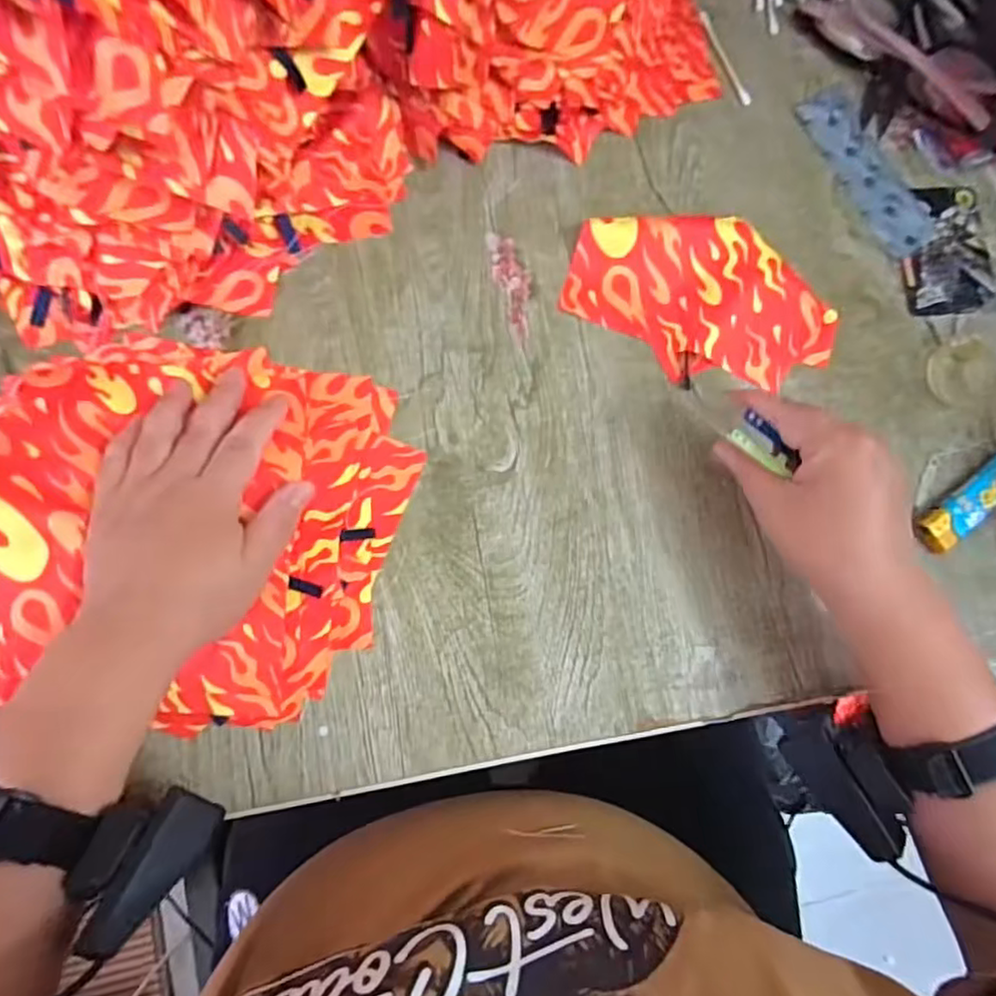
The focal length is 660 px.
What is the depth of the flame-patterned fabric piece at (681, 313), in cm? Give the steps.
Endpoints: (558, 296), (840, 317)
Real size ≈ 16.7 cm
Size in pixels = √((840 − 558)² + (317 − 296)²) = 283 px
Distance = focal length × real size / size in pixels = 660 × 16.7 / 283 = 38.9 cm
